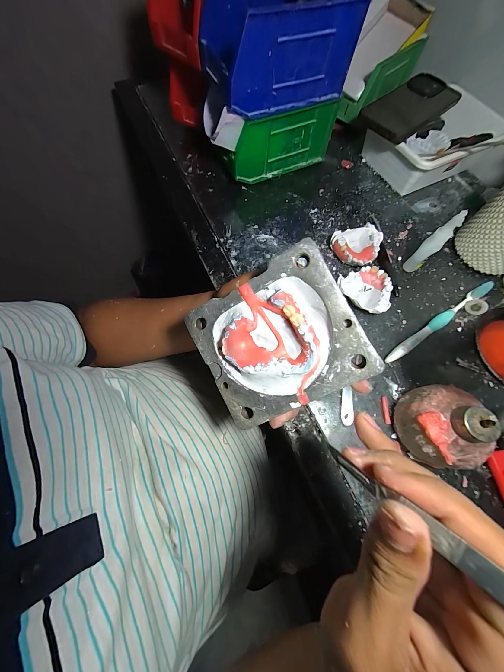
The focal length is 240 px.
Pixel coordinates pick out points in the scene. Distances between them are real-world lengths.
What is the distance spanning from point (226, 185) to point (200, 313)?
277mm

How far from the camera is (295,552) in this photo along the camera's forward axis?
36.5 centimetres

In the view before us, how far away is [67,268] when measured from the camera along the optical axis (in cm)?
89.9

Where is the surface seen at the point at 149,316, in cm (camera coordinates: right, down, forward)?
(-13.3, -2.5, 30.7)

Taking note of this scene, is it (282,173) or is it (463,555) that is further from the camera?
(282,173)

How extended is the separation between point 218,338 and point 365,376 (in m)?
0.12

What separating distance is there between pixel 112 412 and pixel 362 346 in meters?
0.24

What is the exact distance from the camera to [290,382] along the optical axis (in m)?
0.20

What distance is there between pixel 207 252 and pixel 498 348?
330 mm

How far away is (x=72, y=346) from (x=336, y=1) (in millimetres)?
469

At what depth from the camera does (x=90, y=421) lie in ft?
0.68

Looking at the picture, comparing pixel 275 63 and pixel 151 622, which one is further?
pixel 275 63

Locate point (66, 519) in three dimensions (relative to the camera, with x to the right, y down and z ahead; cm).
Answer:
(-12.8, 12.7, 16.5)

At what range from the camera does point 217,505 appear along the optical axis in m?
0.25

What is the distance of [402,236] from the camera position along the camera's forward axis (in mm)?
354

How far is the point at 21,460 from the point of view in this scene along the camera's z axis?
0.16m

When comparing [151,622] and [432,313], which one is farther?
[432,313]

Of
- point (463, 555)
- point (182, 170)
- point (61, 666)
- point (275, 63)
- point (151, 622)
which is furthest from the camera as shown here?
point (182, 170)

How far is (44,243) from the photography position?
2.697 ft

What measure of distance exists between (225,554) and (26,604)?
0.560 ft

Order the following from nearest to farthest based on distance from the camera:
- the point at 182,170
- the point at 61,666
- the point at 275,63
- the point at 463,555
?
the point at 463,555 → the point at 61,666 → the point at 275,63 → the point at 182,170

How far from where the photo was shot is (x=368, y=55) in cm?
41.3

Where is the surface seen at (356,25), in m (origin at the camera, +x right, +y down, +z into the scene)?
(0.116, -0.344, 0.263)
